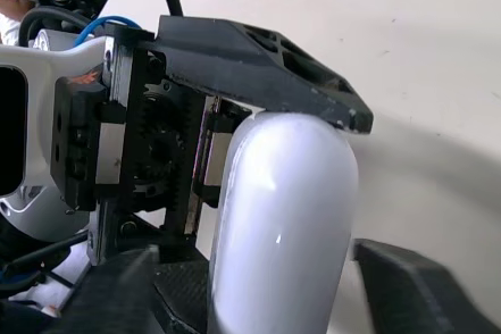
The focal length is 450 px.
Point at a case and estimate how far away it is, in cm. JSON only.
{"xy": [281, 245], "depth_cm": 7.5}
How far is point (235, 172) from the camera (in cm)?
8.1
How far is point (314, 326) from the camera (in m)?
0.078
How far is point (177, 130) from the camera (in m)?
0.145
